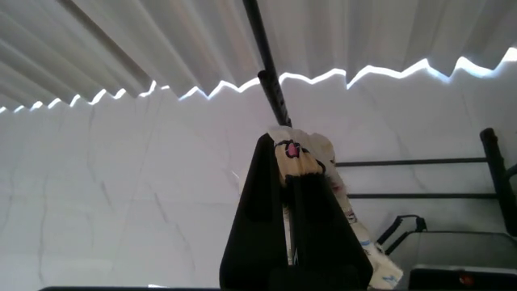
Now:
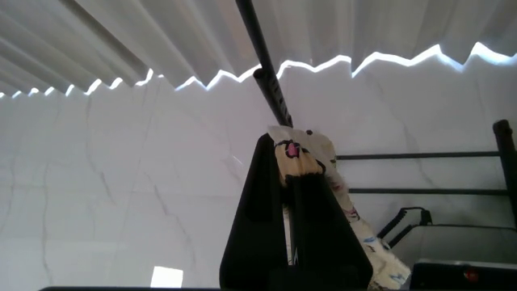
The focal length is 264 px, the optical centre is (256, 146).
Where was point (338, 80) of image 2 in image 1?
[333, 92]
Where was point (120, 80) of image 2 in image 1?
[124, 91]
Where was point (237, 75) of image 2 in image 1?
[238, 86]
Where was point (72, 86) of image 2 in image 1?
[77, 96]
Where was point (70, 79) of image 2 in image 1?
[76, 89]
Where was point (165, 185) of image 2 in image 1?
[165, 193]
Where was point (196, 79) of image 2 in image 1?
[198, 89]
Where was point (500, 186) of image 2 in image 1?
[489, 190]
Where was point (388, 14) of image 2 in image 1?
[379, 30]
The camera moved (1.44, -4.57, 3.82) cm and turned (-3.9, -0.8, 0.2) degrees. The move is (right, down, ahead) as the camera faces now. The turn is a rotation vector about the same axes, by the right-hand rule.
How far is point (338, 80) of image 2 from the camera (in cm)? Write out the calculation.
In image 1: (333, 92)
Lens distortion: small
Corrected for the turn = (333, 92) rotated by (3.9, 0.8, -0.2) degrees = (338, 72)
Parallax in y = 72 - 80 = -8 px, too small to triangulate
Estimated depth: about 124.6 cm
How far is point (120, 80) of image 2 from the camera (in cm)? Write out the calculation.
In image 1: (124, 91)
Lens distortion: small
Corrected for the turn = (124, 91) rotated by (3.9, 0.8, -0.2) degrees = (126, 73)
Parallax in y = 73 - 80 = -7 px, too small to triangulate
Estimated depth: about 164.5 cm
